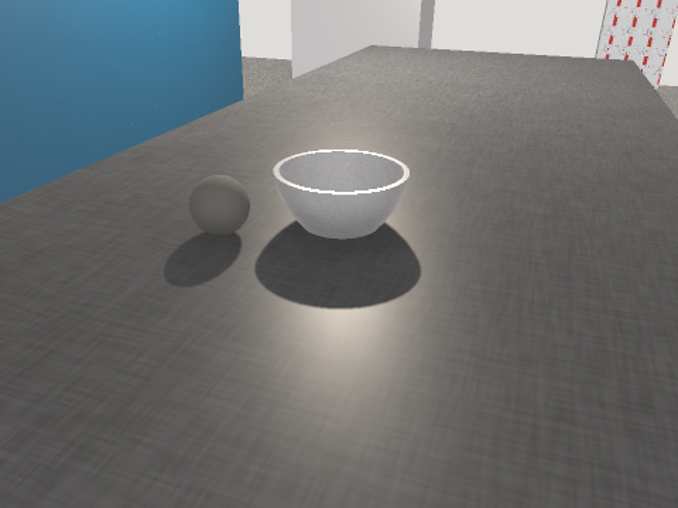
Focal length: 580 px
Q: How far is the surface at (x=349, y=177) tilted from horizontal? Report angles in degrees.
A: 65°
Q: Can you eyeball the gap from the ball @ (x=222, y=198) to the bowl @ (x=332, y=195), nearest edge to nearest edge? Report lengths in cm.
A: 2.0 centimeters
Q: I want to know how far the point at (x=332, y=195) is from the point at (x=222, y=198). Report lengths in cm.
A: 7.0 centimeters
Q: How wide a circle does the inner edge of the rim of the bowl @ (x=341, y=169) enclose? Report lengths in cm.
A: 8.5 centimeters
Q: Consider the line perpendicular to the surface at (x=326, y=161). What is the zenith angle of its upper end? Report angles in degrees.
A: 78°
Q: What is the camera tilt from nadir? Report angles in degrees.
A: 63°
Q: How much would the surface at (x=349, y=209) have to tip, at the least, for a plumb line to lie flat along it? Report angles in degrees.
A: 17°
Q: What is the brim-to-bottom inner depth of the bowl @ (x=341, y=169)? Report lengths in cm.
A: 3.5 centimeters
